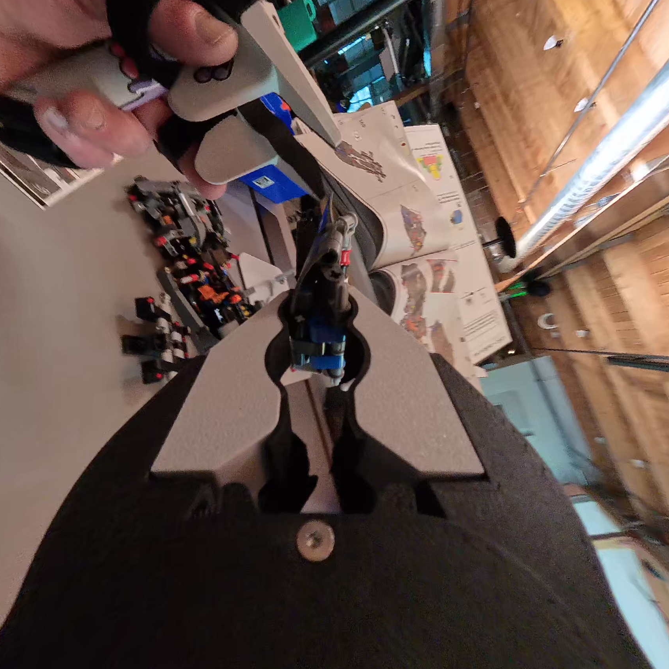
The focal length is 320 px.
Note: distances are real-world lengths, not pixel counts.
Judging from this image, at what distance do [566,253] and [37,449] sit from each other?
494.3cm

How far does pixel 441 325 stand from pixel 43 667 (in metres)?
0.546

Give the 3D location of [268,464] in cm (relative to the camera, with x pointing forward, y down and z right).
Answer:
(7.2, 2.9, -1.5)

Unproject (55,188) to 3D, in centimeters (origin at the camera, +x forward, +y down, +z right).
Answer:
(24.1, -12.0, -22.8)

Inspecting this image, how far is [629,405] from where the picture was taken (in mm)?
4892

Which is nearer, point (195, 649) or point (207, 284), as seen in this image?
point (195, 649)

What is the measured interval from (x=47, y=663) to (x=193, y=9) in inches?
7.58

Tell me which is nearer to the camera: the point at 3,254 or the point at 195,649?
the point at 195,649

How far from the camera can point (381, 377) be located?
87 mm

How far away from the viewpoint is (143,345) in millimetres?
269

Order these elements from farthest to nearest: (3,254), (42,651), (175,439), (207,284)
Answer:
(207,284)
(3,254)
(175,439)
(42,651)

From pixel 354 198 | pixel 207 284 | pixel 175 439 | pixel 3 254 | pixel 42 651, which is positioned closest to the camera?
pixel 42 651

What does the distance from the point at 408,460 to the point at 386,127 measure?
0.570 meters

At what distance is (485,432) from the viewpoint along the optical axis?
74mm

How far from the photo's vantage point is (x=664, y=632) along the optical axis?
495.8cm

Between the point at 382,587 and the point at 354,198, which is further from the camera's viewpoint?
the point at 354,198

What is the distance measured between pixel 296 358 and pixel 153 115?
6.13 inches

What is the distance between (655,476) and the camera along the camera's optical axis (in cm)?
484.0

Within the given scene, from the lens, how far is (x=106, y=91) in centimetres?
14.3

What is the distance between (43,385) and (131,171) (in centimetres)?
24.9

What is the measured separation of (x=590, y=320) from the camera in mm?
5073

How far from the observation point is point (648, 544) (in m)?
5.135

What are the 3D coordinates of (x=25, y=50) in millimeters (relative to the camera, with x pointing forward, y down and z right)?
(131, -130, -141)
